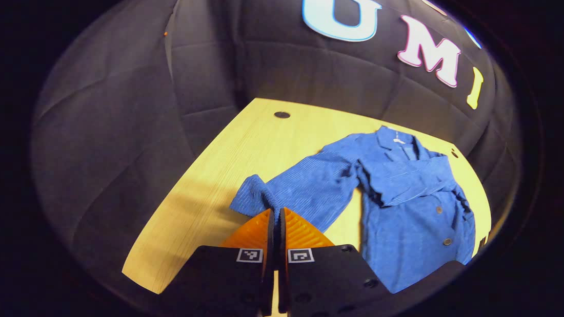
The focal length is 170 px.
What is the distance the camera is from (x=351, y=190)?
0.260 metres

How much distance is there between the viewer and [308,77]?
0.551 meters

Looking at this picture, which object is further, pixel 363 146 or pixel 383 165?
pixel 363 146

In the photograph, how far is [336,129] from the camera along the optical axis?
0.482m

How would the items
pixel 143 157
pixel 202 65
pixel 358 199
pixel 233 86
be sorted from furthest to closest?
pixel 233 86 > pixel 202 65 > pixel 143 157 > pixel 358 199

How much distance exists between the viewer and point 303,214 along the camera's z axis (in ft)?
0.706

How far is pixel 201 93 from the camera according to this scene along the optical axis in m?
0.598

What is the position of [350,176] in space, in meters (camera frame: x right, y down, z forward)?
(0.124, 0.038, 0.276)

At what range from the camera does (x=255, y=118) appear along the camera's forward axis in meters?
0.500

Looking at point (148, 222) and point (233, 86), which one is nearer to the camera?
point (148, 222)

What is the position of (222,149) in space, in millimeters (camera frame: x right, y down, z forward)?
(-135, -22, 352)

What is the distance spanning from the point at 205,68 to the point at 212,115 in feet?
0.822

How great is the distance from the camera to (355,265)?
0.191 feet

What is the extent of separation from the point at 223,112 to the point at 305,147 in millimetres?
500

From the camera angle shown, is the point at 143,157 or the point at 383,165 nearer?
the point at 383,165

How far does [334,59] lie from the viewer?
0.479 metres

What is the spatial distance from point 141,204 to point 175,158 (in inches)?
11.49

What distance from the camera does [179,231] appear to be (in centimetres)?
18.2

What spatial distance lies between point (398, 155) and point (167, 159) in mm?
840

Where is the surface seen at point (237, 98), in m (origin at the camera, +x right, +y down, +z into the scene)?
(-0.199, -0.304, 0.668)

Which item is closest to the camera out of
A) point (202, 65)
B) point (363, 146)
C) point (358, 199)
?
point (358, 199)

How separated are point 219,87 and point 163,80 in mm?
254

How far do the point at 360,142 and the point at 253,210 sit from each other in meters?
0.344
